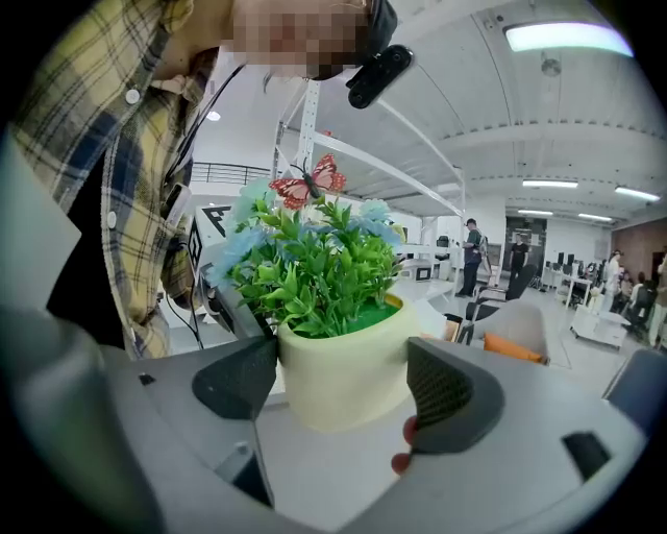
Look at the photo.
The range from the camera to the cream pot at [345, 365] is 66 millimetres.
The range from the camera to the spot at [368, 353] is 67 millimetres.
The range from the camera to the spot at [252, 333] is 116 millimetres.
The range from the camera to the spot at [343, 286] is 87 millimetres.
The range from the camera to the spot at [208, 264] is 137 millimetres.
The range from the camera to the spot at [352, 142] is 792 millimetres.
